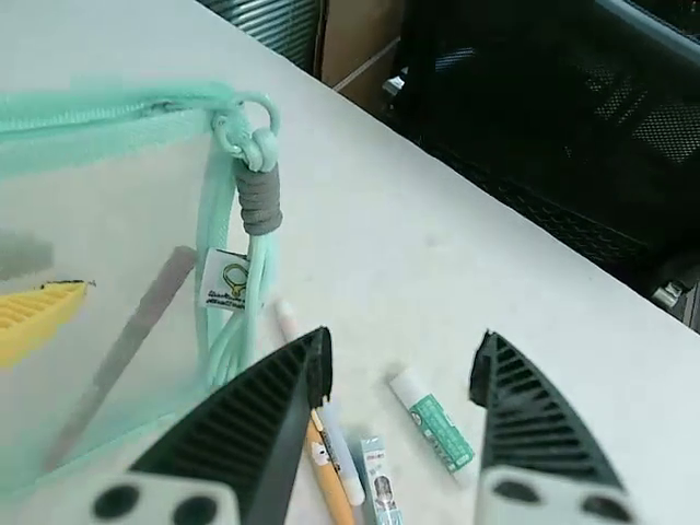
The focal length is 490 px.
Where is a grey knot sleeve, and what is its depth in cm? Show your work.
Position in the image: (259, 197)
Edges: (238, 200), (279, 197)
Size in the image = sqrt((279 - 238)^2 + (200 - 197)^2) = 41 px
Real size: about 1.6 cm
Distance = focal length * real size / size in the image = 490 * 1.6 / 41 = 19.1 cm
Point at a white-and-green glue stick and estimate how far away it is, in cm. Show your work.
Position in the image: (432, 420)
Edges: (398, 372), (465, 467)
Size in the image = sqrt((465 - 398)^2 + (467 - 372)^2) = 116 px
Real size: about 7.2 cm
Distance = focal length * real size / size in the image = 490 * 7.2 / 116 = 30.4 cm
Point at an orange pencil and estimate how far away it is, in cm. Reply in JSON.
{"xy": [329, 476], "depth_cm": 29.2}
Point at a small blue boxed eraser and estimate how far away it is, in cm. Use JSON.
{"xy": [377, 493], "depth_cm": 28.6}
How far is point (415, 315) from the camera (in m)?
0.386
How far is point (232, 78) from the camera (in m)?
0.494
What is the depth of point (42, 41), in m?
0.459
